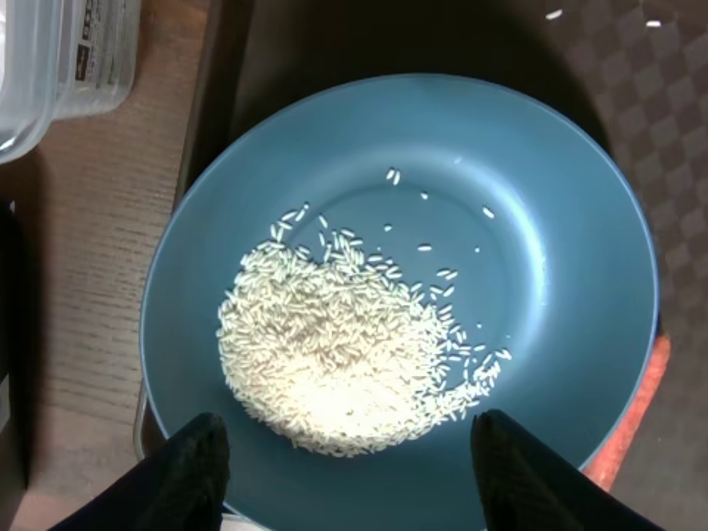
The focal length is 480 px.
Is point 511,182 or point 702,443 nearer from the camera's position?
point 511,182

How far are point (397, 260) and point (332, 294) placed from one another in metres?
0.034

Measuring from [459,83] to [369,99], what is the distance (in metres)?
0.030

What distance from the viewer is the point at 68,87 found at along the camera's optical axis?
4.46 inches

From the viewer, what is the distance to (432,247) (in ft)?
0.727

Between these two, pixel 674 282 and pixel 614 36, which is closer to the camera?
pixel 614 36

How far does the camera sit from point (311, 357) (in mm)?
225

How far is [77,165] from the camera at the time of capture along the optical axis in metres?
0.194

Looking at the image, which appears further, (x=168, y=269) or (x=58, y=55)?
(x=168, y=269)

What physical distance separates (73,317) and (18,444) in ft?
0.213

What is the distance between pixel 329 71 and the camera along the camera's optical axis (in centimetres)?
19.5

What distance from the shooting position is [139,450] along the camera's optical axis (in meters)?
0.237

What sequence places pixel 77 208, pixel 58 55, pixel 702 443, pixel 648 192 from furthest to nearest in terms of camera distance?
pixel 702 443
pixel 648 192
pixel 77 208
pixel 58 55

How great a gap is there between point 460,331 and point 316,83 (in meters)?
0.133

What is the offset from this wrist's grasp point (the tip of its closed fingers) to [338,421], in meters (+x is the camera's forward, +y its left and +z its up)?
(0.143, 0.006, -0.043)

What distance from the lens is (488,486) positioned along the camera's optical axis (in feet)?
0.285

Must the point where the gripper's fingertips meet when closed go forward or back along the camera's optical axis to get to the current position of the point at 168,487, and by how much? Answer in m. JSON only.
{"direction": "back", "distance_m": 0.029}

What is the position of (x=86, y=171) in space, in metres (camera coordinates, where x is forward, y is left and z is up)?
(0.195, 0.110, 0.039)

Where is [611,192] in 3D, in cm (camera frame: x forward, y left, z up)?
(18.0, -9.7, 2.7)

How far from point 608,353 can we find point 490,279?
0.197 ft

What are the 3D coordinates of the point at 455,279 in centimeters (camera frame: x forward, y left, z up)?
(22.8, -4.8, -0.7)

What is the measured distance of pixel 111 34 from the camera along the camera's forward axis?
14.9 centimetres

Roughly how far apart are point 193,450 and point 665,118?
241 millimetres

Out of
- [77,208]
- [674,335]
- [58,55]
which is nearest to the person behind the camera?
[58,55]

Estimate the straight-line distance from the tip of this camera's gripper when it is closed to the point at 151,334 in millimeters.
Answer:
112

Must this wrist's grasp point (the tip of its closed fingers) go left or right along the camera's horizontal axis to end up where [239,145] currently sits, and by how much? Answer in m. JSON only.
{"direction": "left", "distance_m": 0.036}

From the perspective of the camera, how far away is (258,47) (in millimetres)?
189
